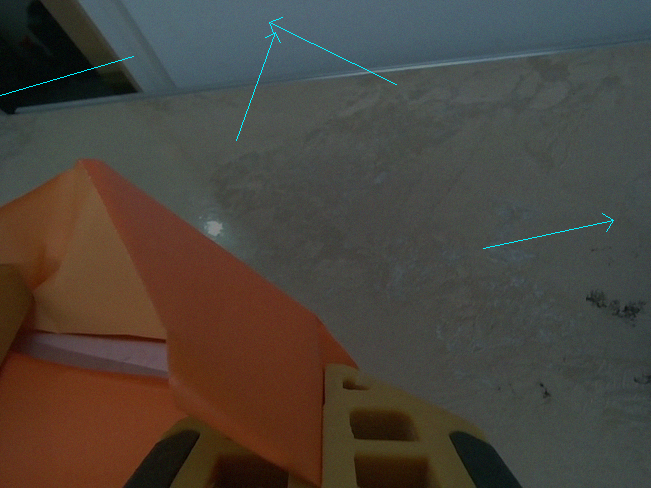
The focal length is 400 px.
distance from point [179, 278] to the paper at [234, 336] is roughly 1.5 centimeters
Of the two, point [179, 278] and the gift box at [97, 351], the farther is the gift box at [97, 351].
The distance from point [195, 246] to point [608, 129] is 36.8 centimeters.
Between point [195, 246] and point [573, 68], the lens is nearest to point [195, 246].
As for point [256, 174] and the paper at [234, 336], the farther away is point [256, 174].
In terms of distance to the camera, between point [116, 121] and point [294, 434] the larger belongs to point [116, 121].
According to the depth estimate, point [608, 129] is 32.6 centimeters from the camera.
